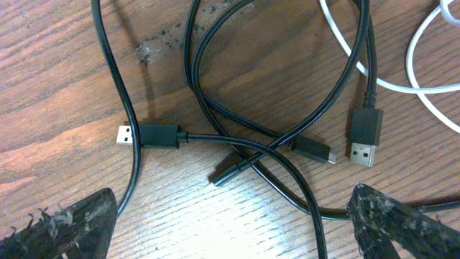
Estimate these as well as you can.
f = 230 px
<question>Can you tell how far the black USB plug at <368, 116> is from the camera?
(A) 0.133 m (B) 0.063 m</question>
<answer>A</answer>
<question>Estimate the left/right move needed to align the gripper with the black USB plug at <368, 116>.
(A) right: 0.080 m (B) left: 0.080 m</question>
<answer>A</answer>
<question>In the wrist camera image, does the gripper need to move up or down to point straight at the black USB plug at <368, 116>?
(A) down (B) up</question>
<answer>B</answer>
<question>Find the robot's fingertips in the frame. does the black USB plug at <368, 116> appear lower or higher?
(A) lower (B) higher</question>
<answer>B</answer>
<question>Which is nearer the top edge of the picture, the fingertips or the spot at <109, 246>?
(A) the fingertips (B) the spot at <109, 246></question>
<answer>A</answer>
